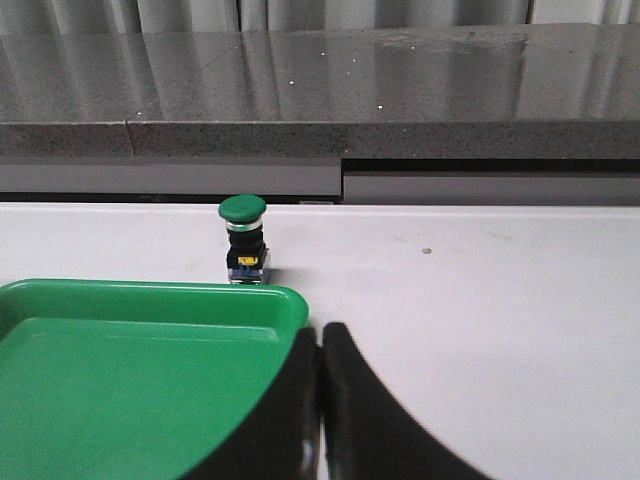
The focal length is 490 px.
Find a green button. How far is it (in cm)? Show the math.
Location: (241, 209)
Endpoints: (219, 208), (265, 208)
Size in the image = 265 - 219 = 46 px
True size ≈ 3.6 cm
Distance = focal length · true size / size in the image = 490 · 3.6 / 46 = 38.3 cm
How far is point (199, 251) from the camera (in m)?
0.480
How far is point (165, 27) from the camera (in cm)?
106.1
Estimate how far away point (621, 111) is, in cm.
48.9
